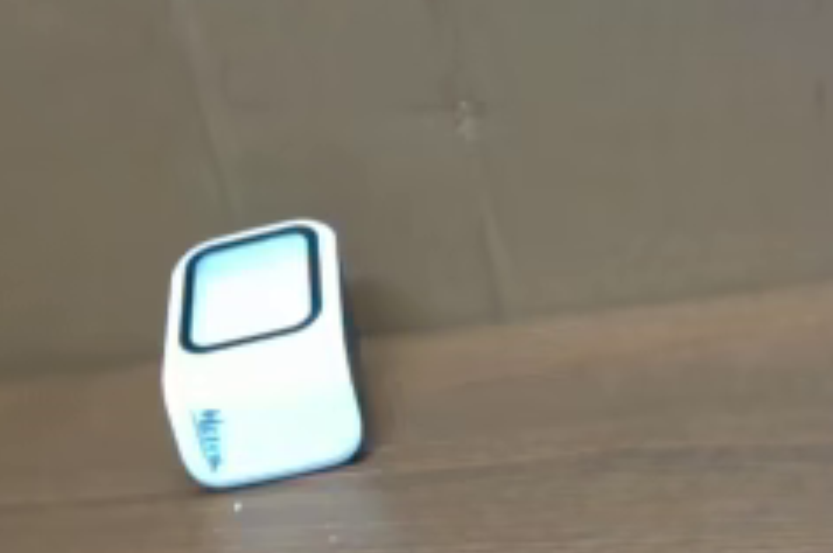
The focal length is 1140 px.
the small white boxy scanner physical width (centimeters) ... 9
